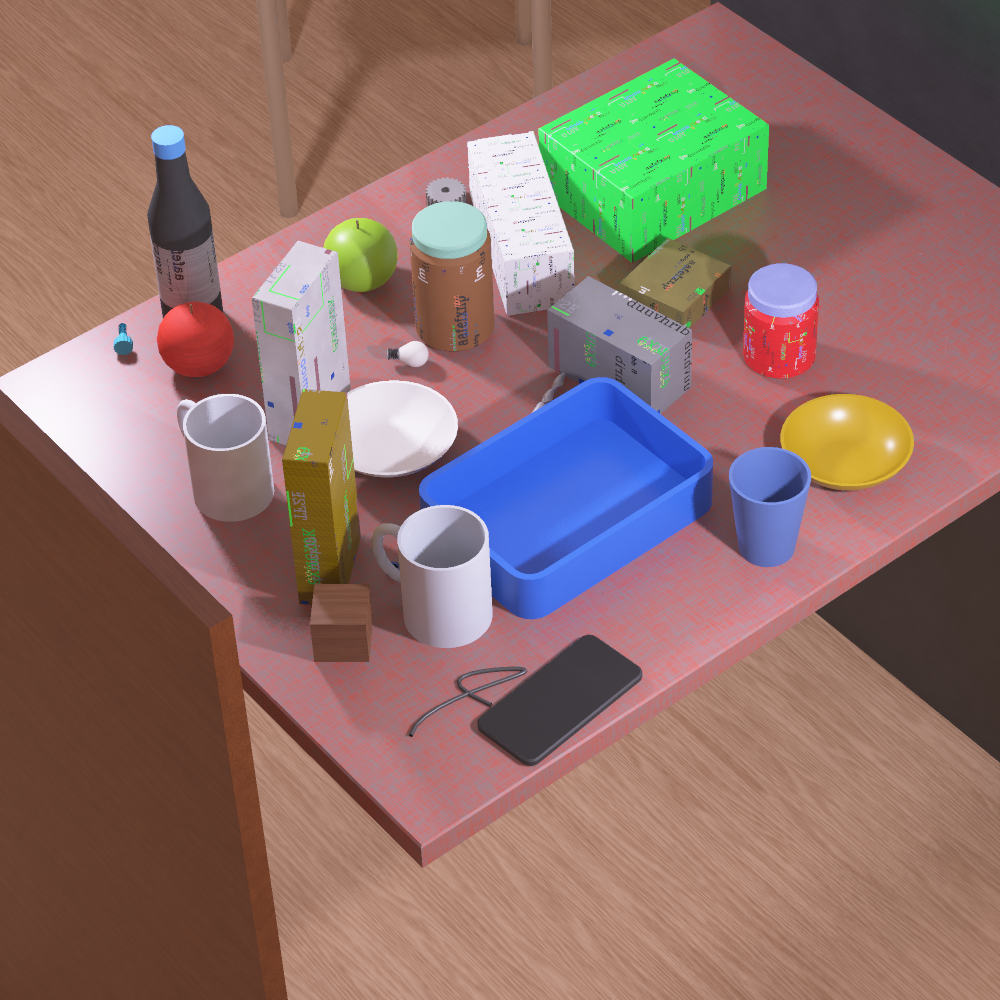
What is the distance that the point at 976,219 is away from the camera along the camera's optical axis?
2957 millimetres

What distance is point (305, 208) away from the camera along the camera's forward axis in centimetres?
430.2

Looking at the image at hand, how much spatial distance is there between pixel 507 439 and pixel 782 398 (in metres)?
0.28

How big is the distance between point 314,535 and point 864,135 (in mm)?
855

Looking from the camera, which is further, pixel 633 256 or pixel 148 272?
pixel 148 272

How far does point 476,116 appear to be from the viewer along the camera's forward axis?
174.94 inches

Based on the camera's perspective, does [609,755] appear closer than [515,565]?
No

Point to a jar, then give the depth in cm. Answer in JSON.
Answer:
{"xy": [781, 321], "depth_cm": 274.3}

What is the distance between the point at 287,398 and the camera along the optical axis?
270.8 cm

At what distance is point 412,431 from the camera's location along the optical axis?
275.9 cm

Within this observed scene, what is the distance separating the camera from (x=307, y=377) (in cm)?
269.7

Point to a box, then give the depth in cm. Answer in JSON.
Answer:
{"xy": [521, 222], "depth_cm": 286.4}

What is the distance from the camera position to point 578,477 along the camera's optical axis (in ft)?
8.89

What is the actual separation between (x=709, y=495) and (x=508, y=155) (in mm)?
476

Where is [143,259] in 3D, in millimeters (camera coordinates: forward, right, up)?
(4232, -517, 349)

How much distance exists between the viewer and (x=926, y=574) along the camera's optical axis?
11.320 ft

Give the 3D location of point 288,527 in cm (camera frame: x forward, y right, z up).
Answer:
(268.0, -19.4, -2.5)

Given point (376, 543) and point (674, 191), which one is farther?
point (674, 191)

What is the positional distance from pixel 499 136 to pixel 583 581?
57.5 centimetres
